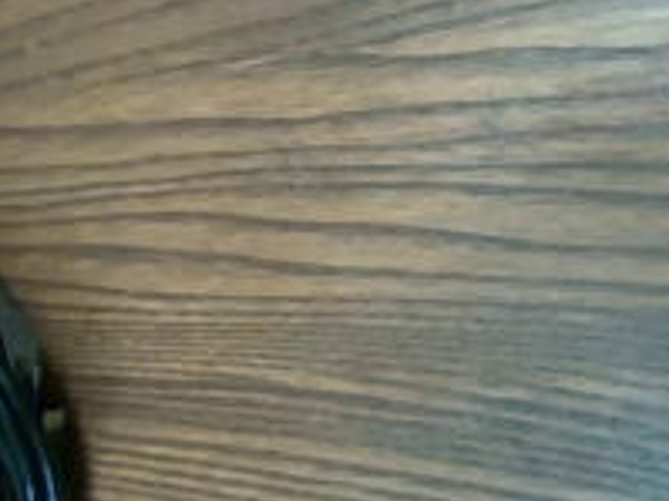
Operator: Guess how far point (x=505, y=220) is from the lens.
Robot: Somewhere near 21.1 cm.
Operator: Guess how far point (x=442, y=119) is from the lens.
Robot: Somewhere near 21.2 cm.
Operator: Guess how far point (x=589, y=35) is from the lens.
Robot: Somewhere near 19.3 cm.
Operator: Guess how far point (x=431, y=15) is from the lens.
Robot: Somewhere near 20.8 cm.
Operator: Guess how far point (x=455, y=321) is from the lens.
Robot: Somewhere near 22.2 cm.
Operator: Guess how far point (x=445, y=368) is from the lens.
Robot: Somewhere near 22.6 cm.
